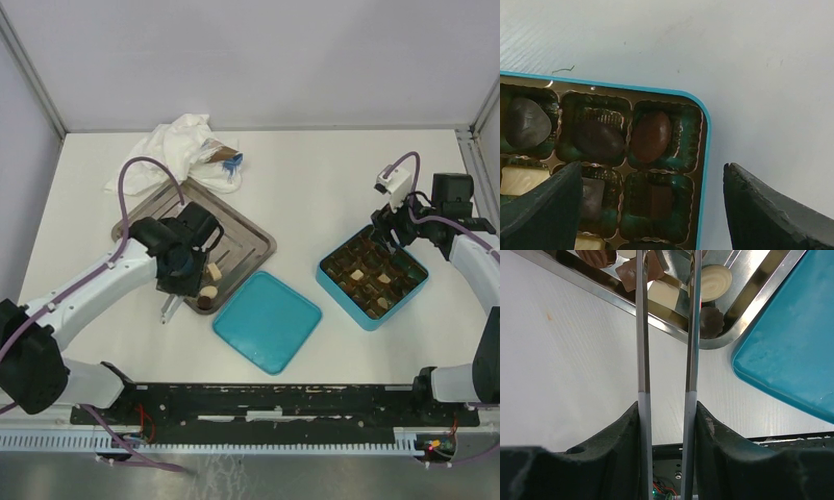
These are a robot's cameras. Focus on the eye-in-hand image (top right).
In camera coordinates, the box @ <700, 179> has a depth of 8.2 inches.
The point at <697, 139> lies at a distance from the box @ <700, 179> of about 0.9 inches.
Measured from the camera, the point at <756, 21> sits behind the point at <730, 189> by 5.4 inches.
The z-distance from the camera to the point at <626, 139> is 8.5 inches.
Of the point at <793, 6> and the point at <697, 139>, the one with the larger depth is the point at <793, 6>.
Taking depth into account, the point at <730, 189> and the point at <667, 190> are 3.4 inches apart.
